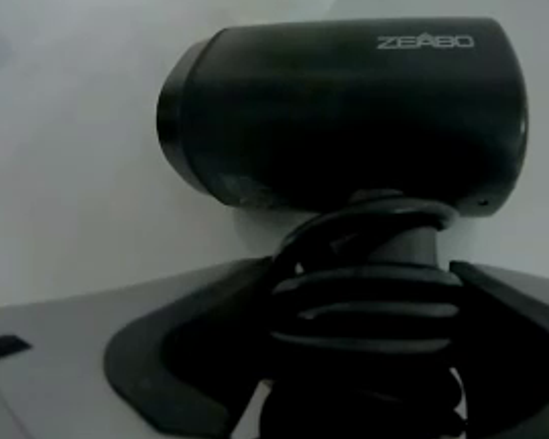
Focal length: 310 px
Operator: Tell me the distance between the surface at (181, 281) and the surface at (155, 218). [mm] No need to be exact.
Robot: 104 mm
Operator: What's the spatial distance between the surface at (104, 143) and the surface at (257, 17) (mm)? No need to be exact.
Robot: 156 mm
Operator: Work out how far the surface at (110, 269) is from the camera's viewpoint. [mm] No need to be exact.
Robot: 200 mm
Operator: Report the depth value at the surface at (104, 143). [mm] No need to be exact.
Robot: 236 mm
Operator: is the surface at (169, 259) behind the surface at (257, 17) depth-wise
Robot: no
